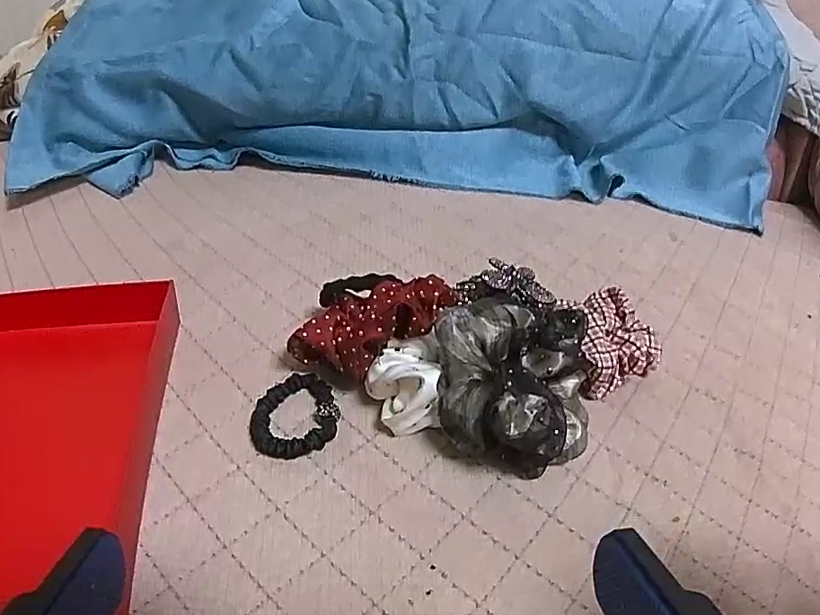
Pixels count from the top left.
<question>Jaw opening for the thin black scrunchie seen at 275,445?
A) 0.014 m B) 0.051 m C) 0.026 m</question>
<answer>B</answer>
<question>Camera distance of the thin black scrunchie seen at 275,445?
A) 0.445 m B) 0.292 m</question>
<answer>B</answer>
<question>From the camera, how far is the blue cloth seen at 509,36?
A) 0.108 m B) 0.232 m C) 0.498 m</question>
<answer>C</answer>
